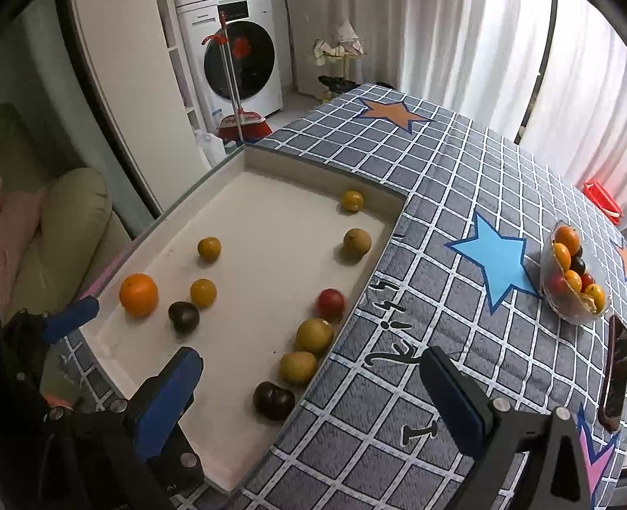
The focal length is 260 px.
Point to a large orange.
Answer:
(138, 294)

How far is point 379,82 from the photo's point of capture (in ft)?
4.408

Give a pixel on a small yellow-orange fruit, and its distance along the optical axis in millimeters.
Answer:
[203,292], 199 millimeters

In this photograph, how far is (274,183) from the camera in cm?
30.1

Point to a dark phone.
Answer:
(615,367)

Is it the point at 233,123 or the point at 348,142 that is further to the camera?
the point at 233,123

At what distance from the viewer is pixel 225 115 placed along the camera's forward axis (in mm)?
1226

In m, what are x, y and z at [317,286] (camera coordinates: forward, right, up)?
(0.222, 0.003, -0.026)

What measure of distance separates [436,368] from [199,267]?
21.9 centimetres

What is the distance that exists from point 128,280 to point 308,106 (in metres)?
1.815

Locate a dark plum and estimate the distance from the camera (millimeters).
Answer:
(183,317), 182 millimeters

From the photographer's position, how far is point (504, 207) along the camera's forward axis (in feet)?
0.940

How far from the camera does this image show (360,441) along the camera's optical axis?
0.150 m

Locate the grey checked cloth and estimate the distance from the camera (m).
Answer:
(443, 197), 0.291 m

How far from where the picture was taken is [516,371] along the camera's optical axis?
16.7cm

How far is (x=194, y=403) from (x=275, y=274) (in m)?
0.130

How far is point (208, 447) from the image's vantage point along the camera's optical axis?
0.143 meters

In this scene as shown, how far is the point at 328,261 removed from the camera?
236 millimetres

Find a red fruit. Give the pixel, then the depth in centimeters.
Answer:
(331, 304), 19.5 centimeters

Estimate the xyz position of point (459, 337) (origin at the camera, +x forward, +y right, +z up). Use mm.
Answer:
(192, 127, -69)

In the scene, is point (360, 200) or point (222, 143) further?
point (222, 143)

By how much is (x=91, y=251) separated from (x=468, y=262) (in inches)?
28.17

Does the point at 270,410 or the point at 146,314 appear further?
the point at 146,314
